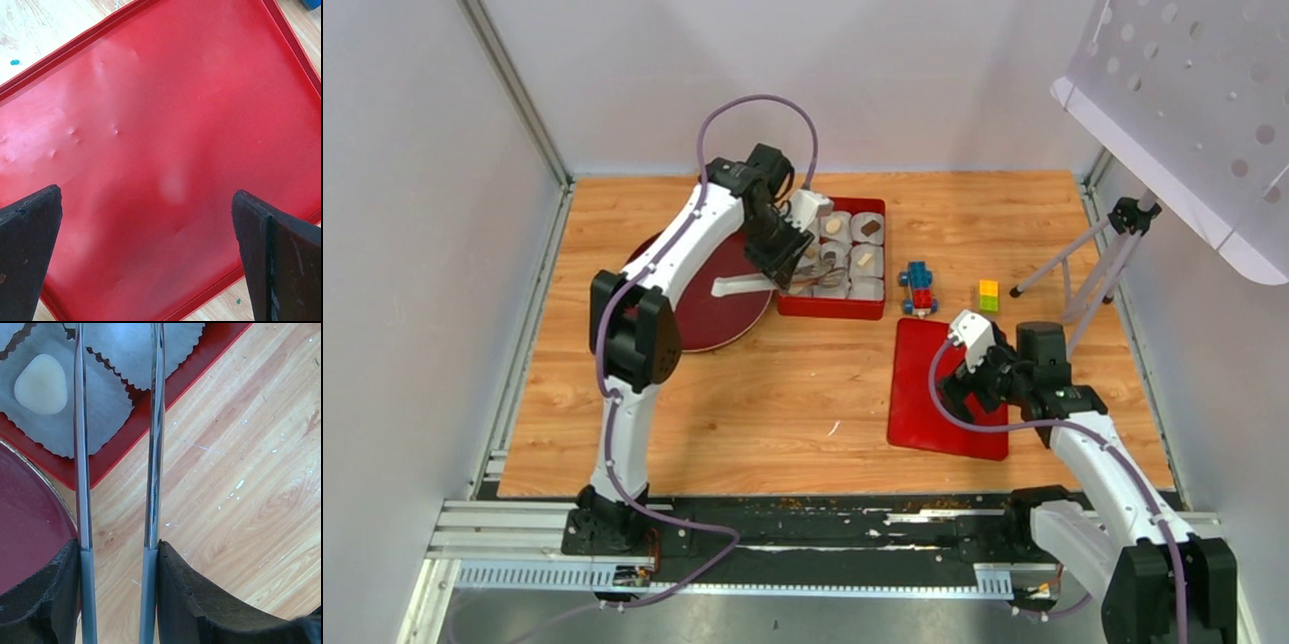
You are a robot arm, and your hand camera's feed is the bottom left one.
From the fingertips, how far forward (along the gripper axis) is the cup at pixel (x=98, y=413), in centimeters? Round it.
about 10cm
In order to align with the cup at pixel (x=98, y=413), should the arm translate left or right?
left
